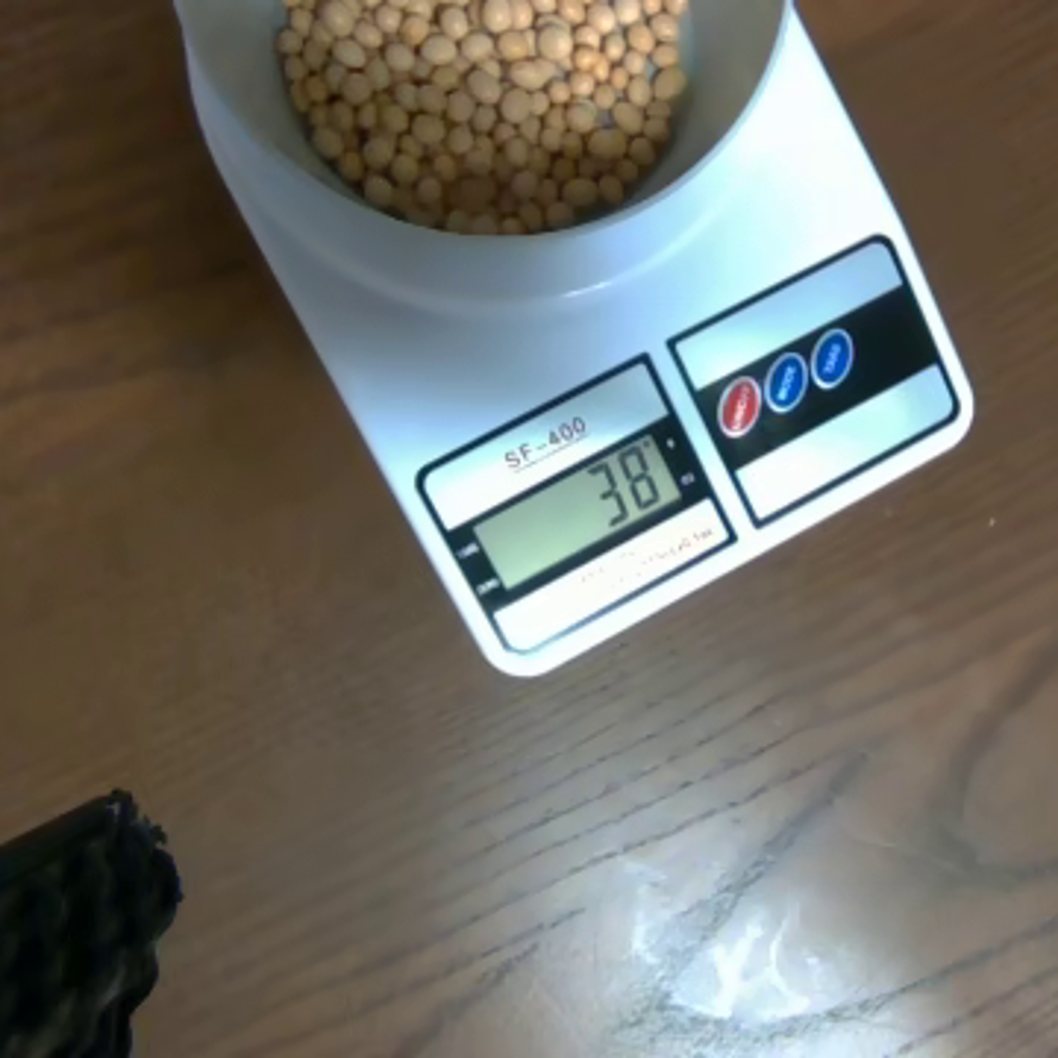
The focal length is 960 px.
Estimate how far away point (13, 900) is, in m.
0.07
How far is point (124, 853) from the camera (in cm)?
9.0
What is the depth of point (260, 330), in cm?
25.4
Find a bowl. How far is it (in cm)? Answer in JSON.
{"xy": [492, 207], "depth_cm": 21.7}
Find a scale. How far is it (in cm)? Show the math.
Position in the image: (844, 368)
Opposite edges: (321, 359), (834, 85)
Apparent span = √((834 − 321)² + (359 − 85)²) = 582 px
Real span ≈ 15.2 cm
Depth = focal length × real span / apparent span = 960 × 15.2 / 582 = 25.1 cm
